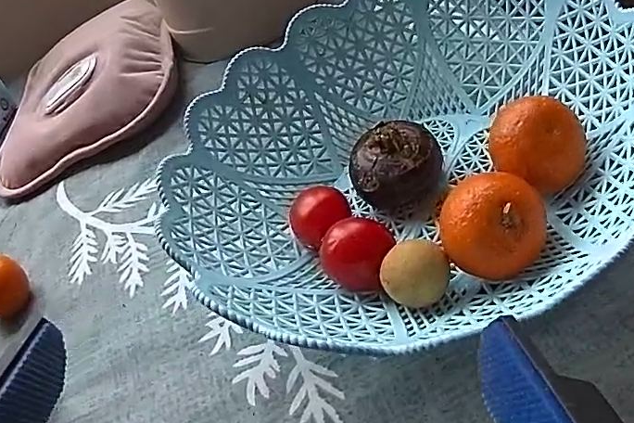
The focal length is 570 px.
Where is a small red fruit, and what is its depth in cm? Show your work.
Position in the image: (352, 250)
Opposite edges: (343, 287), (365, 218)
Size in pixels = sqrt((365 - 343)^2 + (287 - 218)^2) = 72 px
Physical size ≈ 2.8 cm
Distance = focal length * physical size / size in pixels = 570 * 2.8 / 72 = 22.2 cm
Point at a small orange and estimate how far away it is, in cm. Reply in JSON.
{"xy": [491, 221], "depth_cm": 18.1}
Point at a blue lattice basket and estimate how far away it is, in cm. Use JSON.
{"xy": [439, 54], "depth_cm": 28.6}
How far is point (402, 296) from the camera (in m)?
0.195
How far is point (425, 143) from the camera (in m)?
0.236
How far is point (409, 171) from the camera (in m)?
0.231
